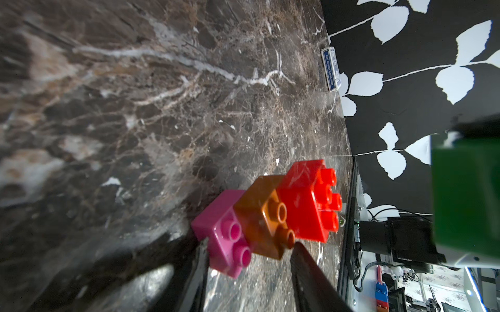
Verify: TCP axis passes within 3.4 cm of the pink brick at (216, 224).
yes
